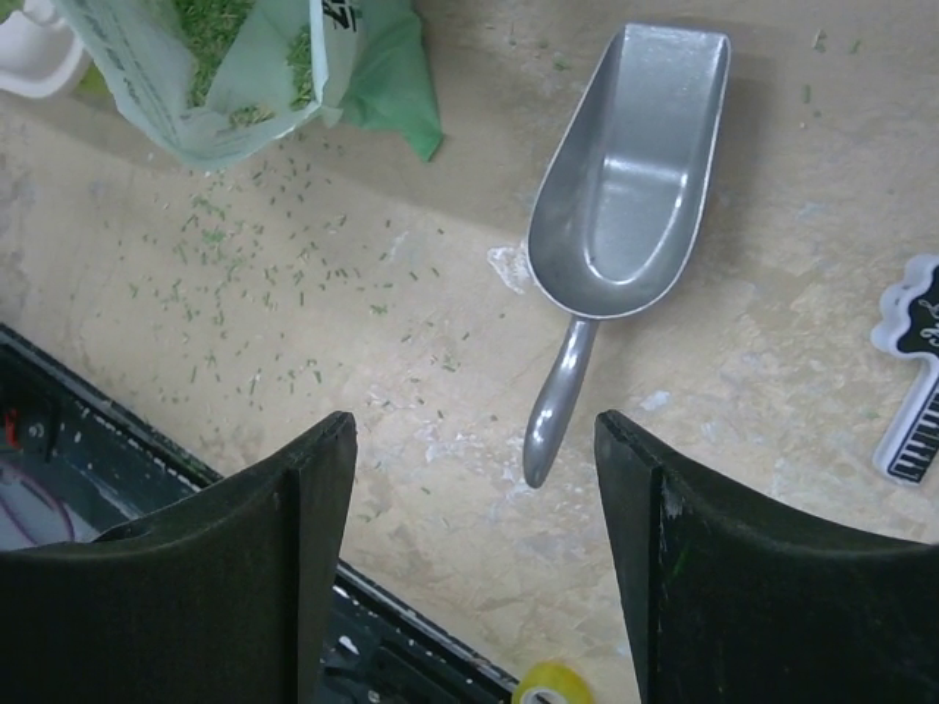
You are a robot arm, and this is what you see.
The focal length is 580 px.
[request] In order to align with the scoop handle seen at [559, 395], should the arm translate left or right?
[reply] For the scoop handle seen at [559, 395], it's right.
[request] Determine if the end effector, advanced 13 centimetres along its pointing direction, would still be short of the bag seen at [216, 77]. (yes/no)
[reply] yes
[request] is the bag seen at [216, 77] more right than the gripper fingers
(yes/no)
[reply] no
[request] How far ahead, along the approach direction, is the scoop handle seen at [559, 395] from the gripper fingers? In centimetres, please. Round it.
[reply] Looks like 9 centimetres.
